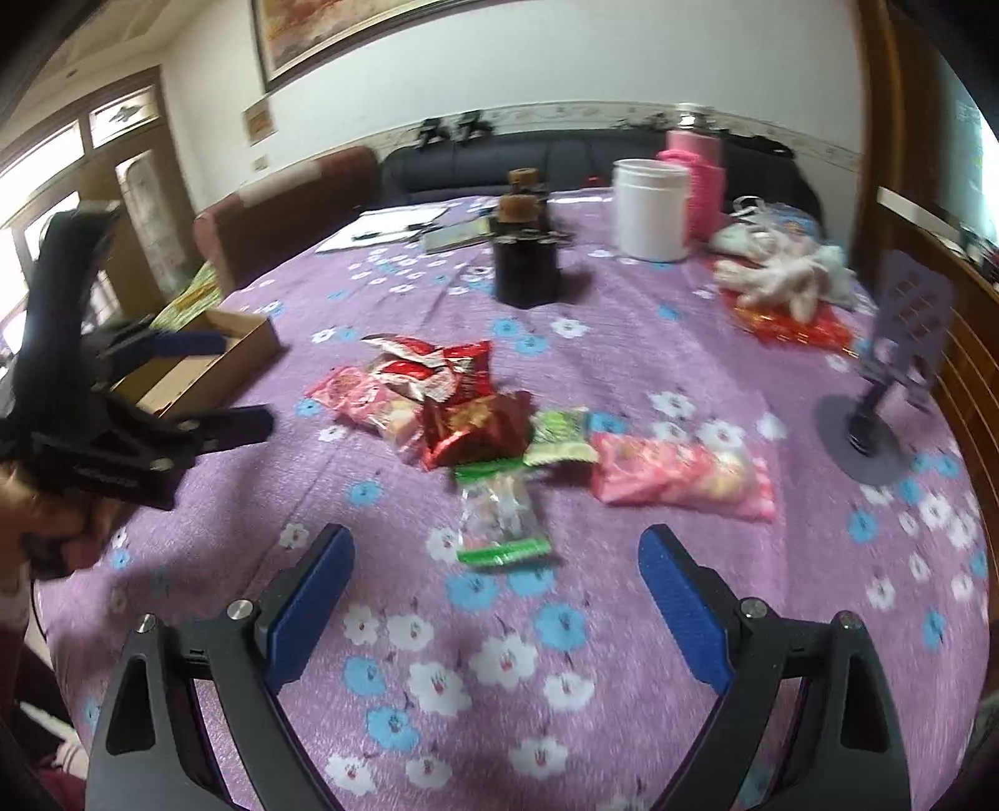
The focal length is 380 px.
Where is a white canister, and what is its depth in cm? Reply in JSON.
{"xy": [650, 189], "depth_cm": 31.2}
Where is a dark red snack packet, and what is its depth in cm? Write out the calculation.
Pixel: (487, 429)
Opposite edges: (424, 435), (530, 424)
Size in pixels = sqrt((530 - 424)^2 + (435 - 424)^2) = 107 px
Actual size ≈ 5.6 cm
Distance = focal length * actual size / size in pixels = 380 * 5.6 / 107 = 19.9 cm
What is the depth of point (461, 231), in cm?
49.1
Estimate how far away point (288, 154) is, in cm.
170.5
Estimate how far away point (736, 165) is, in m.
0.940
